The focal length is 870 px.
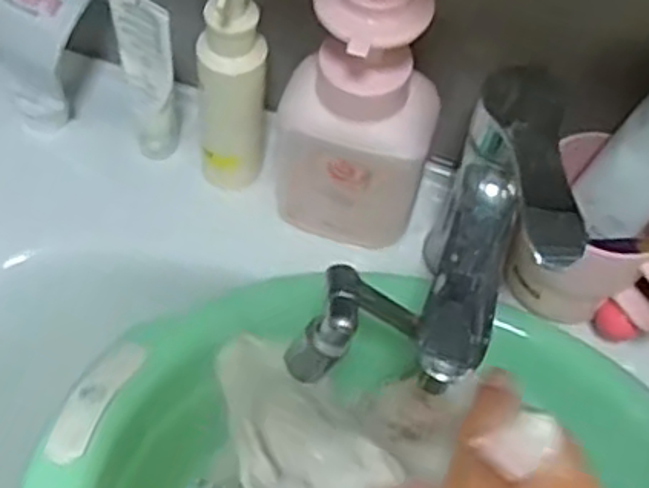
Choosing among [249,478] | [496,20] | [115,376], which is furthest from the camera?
[496,20]

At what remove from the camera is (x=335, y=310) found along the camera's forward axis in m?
0.420

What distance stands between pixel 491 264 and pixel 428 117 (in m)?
0.108

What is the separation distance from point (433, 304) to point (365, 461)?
0.113m

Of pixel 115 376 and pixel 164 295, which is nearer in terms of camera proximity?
pixel 115 376

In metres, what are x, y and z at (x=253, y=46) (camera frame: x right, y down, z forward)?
(-0.042, -0.116, 0.513)

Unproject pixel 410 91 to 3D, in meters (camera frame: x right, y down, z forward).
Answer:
(0.050, -0.088, 0.504)

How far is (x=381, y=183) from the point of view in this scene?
1.721ft

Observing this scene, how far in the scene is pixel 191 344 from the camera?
48.5 centimetres

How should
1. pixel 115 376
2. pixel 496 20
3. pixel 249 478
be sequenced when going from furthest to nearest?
pixel 496 20
pixel 115 376
pixel 249 478

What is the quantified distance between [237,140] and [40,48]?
13.4 centimetres

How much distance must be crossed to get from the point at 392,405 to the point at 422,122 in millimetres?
183

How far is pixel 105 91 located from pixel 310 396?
31.9 cm

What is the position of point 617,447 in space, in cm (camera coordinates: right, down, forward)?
(17.6, 12.2, 52.1)

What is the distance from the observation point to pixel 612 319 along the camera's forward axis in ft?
1.792

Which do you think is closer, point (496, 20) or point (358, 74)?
point (358, 74)

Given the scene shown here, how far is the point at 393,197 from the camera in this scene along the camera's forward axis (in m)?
0.536

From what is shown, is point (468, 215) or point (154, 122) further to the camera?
point (154, 122)

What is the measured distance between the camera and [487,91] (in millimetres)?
446

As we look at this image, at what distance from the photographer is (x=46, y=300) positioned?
1.882 ft

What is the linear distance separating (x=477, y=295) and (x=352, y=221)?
5.55 inches

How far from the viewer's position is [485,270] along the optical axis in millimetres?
448

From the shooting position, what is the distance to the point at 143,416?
1.516 feet
